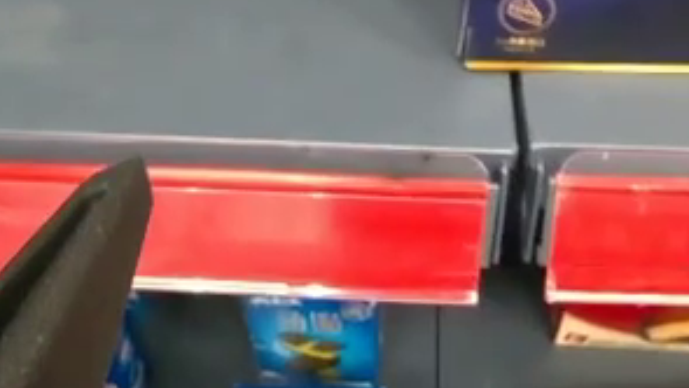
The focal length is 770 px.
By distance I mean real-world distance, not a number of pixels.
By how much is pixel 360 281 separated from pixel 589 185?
0.074 m

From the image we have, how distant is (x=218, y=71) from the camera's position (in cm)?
24.8

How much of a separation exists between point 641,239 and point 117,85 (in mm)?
168

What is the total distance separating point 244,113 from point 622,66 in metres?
0.120

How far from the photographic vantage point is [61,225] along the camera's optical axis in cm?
10.3

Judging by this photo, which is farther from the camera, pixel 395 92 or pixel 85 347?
pixel 395 92

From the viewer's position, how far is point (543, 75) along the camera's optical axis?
9.51 inches

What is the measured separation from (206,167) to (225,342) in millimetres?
424

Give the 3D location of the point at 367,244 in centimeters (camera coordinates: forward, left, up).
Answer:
(22.9, -0.7, -1.5)

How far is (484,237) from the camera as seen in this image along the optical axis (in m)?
0.227

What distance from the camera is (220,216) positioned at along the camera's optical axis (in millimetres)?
228

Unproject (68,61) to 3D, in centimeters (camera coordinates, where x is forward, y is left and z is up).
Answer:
(25.4, 8.9, 4.3)

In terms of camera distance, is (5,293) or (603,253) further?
(603,253)

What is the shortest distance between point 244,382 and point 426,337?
152 mm

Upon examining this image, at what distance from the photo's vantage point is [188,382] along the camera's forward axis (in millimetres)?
611

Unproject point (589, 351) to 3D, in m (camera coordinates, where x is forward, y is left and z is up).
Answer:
(0.612, -0.202, -0.130)

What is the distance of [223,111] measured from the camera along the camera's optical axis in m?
0.237

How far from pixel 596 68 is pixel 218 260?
133 mm

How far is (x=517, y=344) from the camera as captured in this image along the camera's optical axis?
621 mm

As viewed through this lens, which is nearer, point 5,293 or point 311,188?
point 5,293

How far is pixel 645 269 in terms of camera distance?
22.4 centimetres
